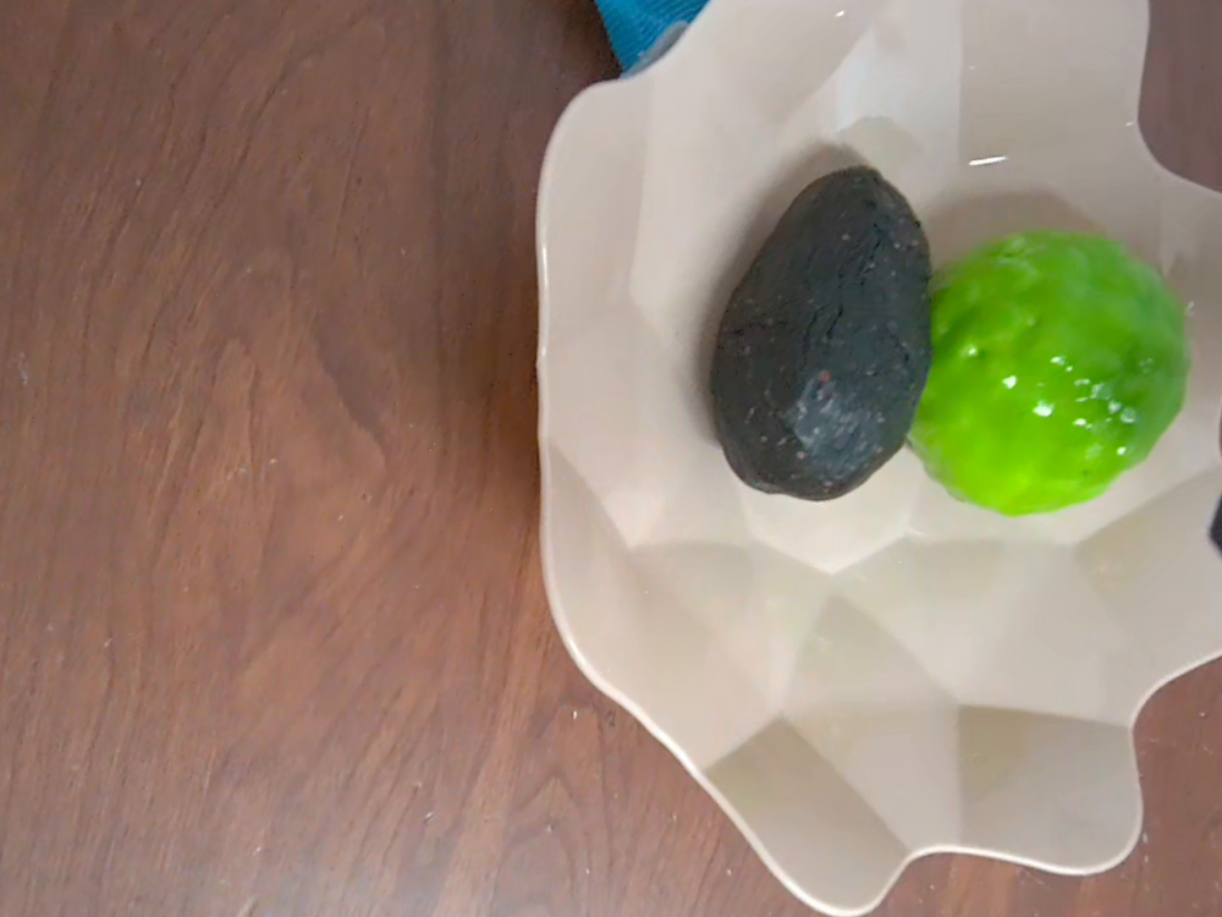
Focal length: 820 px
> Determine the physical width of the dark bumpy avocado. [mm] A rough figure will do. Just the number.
56
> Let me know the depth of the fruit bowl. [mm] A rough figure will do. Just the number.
264
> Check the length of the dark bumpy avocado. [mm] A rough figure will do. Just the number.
88
